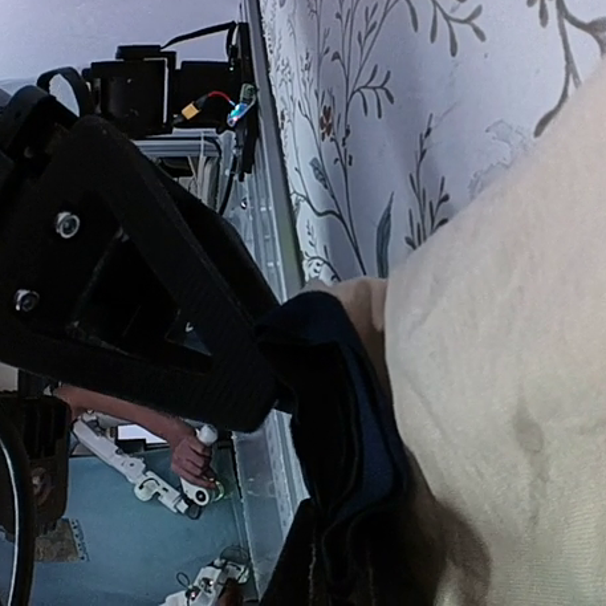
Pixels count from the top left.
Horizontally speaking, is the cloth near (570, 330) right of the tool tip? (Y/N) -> Y
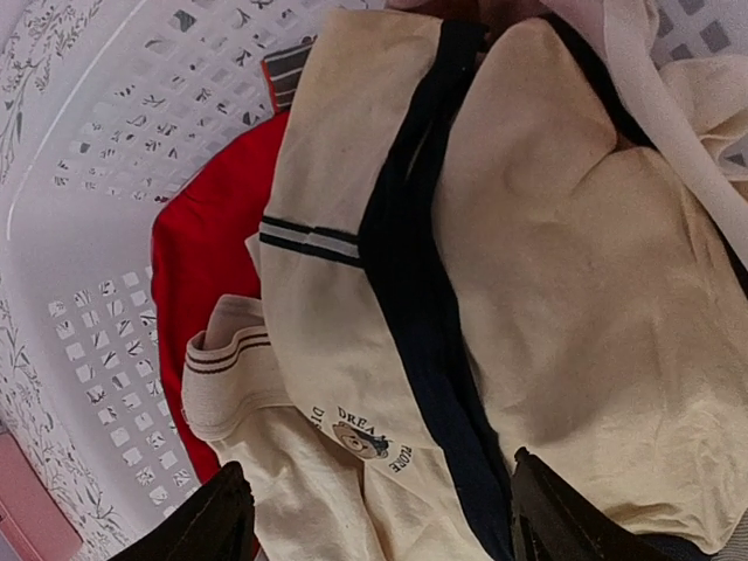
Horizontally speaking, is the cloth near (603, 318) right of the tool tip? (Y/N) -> Y
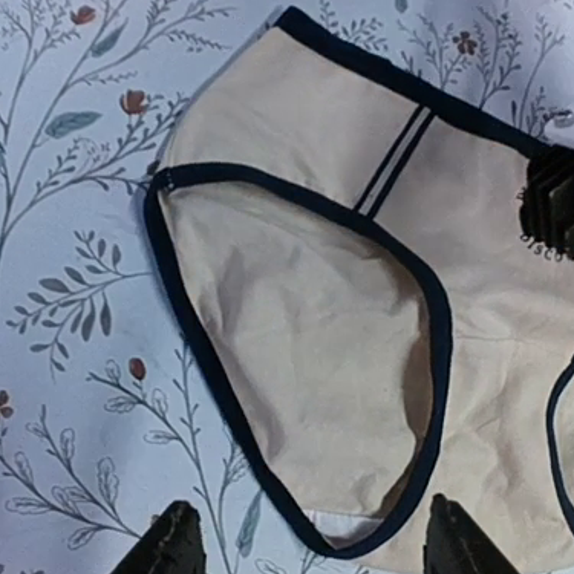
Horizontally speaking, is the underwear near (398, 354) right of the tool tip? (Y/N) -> Y
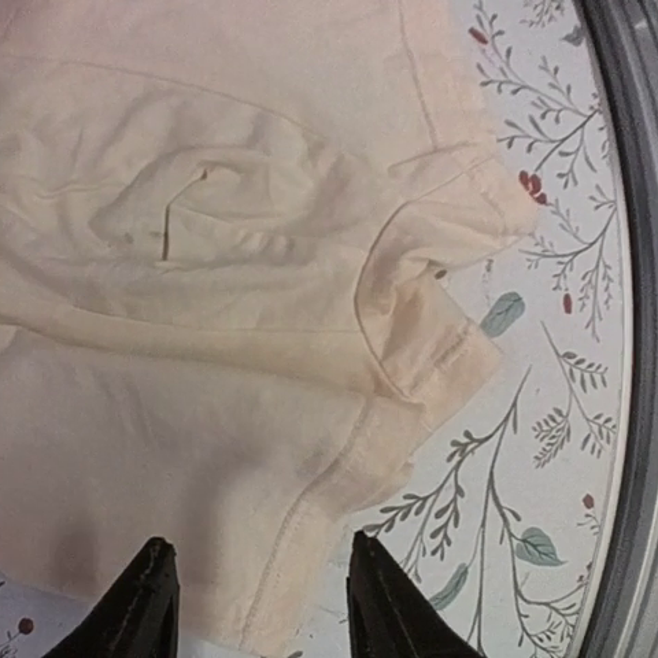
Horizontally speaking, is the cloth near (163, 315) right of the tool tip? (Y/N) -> N
